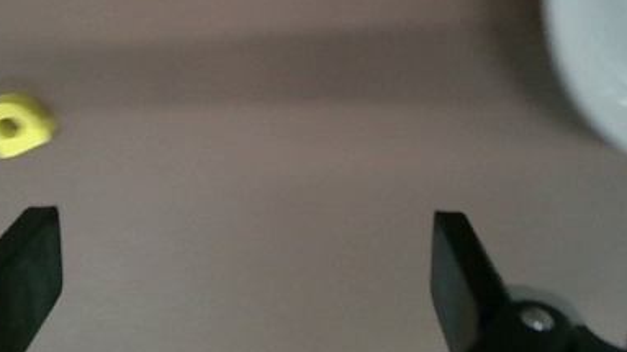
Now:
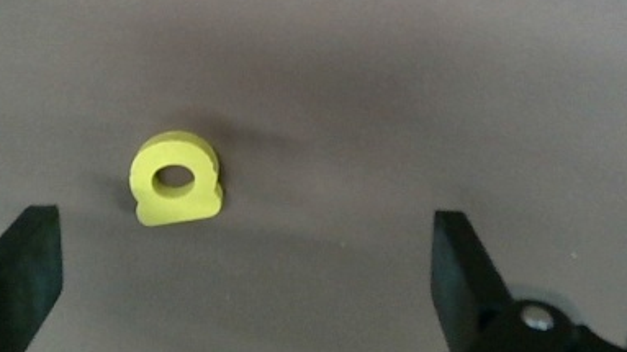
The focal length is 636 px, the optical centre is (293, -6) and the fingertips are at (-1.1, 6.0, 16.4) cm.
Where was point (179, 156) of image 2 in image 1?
[9, 112]
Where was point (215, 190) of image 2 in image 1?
[44, 126]
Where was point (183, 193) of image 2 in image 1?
[19, 133]
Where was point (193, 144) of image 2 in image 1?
[13, 102]
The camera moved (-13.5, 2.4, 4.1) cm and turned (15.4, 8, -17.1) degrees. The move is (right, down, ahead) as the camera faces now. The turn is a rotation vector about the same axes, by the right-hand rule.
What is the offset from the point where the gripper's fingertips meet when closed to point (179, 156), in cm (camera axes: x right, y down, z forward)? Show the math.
In image 1: (9, 112)
Lens distortion: small
Corrected for the turn = (9, 112) rotated by (-15.4, -8, 17.1) degrees = (-186, 196)
Parallax in x = -186 - 179 = -365 px
Pixels from centre = -186 - 293 = -479 px
Depth = (focal length · move right - pixels from centre · move ahead) / parallax = (636 · (-13.5) - (-479) · 4.1) / (-365) = (-8586 - (-1963.9)) / (-365) = -6622.1 / (-365) = 18.1 cm
Right of the camera = (x - centre x) · depth / focal length = (179 - 293) · 18.1 / 636 = -3.2 cm
Down from the camera = (y - centre y) · depth / focal length = (156 - (-6)) · 18.1 / 636 = 4.6 cm
Offset = (right, down, depth) - fingertips = (-3.2, 4.6, 18.1) - (-1.1, 6.0, 16.4) = (-2.1, -1.4, 1.7) cm
Between the fingers? no
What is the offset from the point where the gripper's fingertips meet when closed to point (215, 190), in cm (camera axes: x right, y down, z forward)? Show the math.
In image 1: (44, 126)
Lens distortion: small
Corrected for the turn = (44, 126) rotated by (-15.4, -8, 17.1) degrees = (-153, 224)
Parallax in x = -153 - 215 = -368 px
Pixels from centre = -153 - 293 = -446 px
Depth = (focal length · move right - pixels from centre · move ahead) / parallax = (636 · (-13.5) - (-446) · 4.1) / (-368) = (-8586 - (-1828.6)) / (-368) = -6757.4 / (-368) = 18.4 cm
Right of the camera = (x - centre x) · depth / focal length = (215 - 293) · 18.4 / 636 = -2.3 cm
Down from the camera = (y - centre y) · depth / focal length = (190 - (-6)) · 18.4 / 636 = 5.7 cm
Offset = (right, down, depth) - fingertips = (-2.3, 5.7, 18.4) - (-1.1, 6.0, 16.4) = (-1.2, -0.3, 2.0) cm
Between the fingers? no
